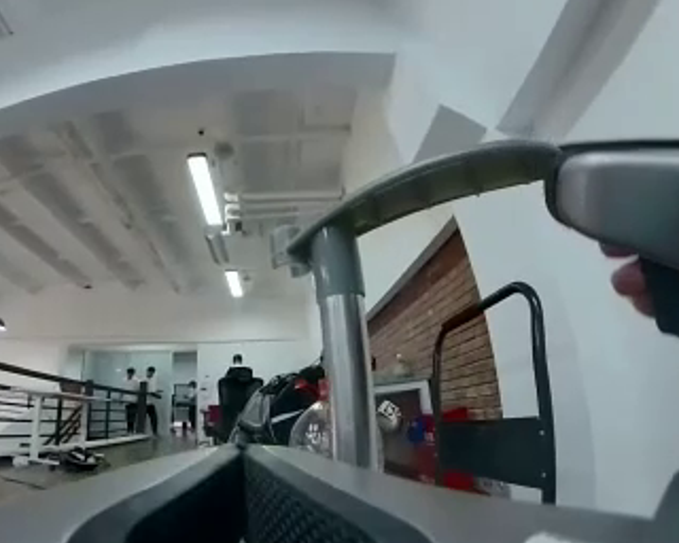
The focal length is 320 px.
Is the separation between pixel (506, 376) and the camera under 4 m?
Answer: yes
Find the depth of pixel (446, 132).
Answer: approximately 2.85 m
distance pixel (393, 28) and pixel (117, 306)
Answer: approximately 14.06 m
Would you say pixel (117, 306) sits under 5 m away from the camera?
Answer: no
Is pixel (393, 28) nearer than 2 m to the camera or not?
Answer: no
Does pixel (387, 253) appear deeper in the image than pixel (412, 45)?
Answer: yes
